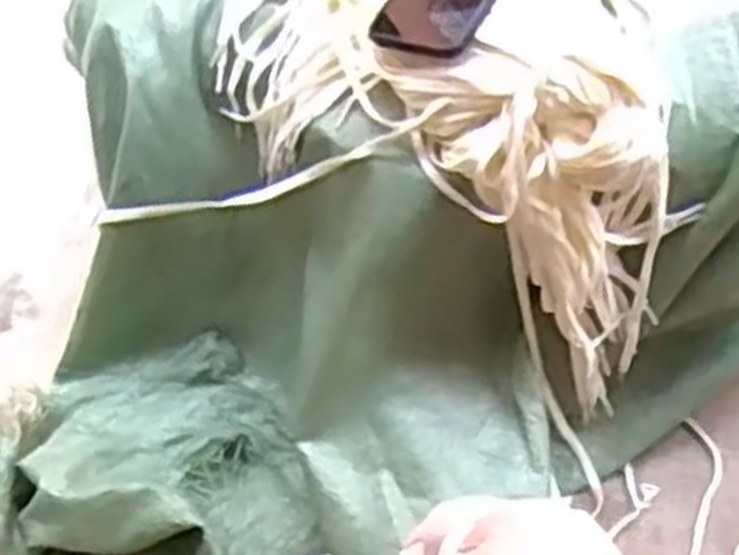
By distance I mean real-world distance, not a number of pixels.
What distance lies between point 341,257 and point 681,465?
368mm

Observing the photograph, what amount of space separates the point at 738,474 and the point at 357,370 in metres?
0.366

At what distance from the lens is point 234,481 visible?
979 millimetres

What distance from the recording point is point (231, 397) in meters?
1.022

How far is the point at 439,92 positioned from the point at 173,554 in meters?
0.431

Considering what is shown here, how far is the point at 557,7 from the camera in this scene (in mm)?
862

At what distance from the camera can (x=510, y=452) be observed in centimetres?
90.7

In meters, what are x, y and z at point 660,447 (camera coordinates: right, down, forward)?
(0.269, 0.156, 0.992)

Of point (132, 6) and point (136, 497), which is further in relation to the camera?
point (132, 6)

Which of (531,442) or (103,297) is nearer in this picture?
(531,442)

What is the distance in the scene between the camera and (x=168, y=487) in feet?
3.046

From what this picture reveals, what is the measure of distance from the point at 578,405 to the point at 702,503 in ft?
0.467

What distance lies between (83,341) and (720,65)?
0.607 metres

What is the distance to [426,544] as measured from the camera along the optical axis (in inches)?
24.26

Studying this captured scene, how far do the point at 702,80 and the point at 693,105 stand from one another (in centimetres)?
2.0

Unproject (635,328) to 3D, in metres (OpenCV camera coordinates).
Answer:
(0.229, 0.044, 0.935)

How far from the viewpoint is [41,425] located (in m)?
1.009

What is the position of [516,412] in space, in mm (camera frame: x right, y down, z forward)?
(125, 115, 925)

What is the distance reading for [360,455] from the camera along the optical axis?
3.007ft

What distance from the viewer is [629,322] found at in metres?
0.932
